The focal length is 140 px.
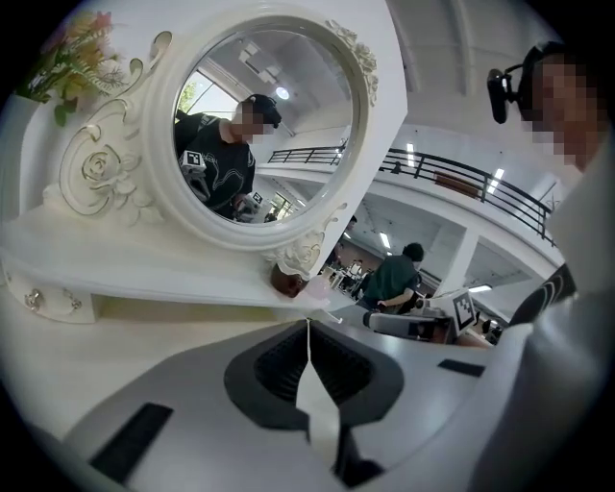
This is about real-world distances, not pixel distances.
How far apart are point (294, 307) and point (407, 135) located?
5432mm

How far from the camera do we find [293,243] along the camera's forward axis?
418 millimetres

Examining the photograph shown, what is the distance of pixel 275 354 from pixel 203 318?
0.278 metres

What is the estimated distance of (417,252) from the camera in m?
1.233

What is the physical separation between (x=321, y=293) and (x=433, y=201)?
100.64 inches

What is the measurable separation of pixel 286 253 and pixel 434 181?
3.233 meters

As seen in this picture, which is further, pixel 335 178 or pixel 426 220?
pixel 426 220

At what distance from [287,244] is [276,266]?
0.071 metres

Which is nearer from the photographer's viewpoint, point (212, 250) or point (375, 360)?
point (375, 360)

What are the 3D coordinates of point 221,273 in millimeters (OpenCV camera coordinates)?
(-182, 55, 282)

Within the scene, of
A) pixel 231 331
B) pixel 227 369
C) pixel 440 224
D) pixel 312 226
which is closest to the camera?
pixel 227 369

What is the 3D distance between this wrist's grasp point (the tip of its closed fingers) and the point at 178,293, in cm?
18.9

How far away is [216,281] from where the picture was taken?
246 millimetres

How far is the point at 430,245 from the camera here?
2.904 meters

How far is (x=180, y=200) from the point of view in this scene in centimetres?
18.5

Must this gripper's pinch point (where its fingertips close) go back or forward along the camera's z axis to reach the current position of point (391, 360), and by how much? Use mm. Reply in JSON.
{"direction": "back", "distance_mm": 63}

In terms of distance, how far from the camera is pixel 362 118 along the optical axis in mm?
372

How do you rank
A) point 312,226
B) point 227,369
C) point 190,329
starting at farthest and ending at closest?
point 312,226 > point 190,329 > point 227,369

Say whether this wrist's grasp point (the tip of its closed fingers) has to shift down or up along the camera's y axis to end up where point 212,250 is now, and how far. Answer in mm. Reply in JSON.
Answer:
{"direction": "up", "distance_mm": 48}

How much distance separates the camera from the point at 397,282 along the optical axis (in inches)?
48.82

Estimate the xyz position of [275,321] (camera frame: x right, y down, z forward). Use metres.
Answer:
(-0.087, 0.205, 0.372)

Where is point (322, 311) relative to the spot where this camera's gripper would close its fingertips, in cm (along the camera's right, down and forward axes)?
(4.2, 15.2, 32.9)

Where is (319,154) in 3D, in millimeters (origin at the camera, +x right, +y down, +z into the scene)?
(391, -2887, 4030)

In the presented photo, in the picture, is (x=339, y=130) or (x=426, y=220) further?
(x=339, y=130)

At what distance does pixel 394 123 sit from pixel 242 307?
1019 mm

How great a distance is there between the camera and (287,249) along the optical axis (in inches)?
16.33

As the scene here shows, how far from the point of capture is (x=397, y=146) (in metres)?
3.352
